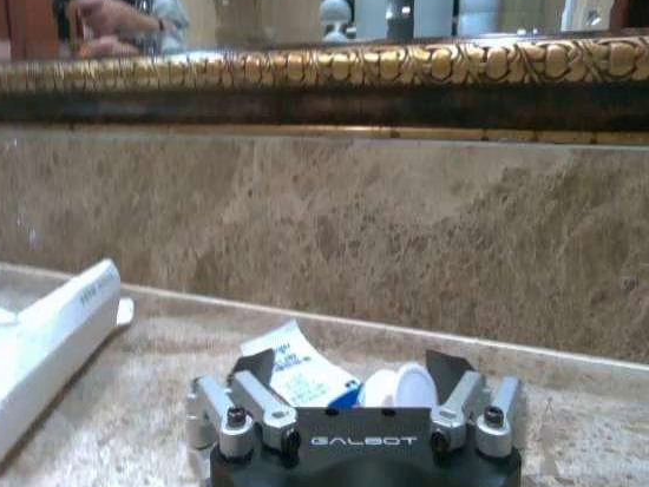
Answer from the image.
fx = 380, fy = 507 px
In camera coordinates, point <105, 84> has a depth of 0.380 m.
Comparing point <11, 342> and the white-blue wrapper at <296, 372>, the more distant object is the white-blue wrapper at <296, 372>.
The front-to-back separation from point <575, 389> back to point <98, 139> is 0.152 m.
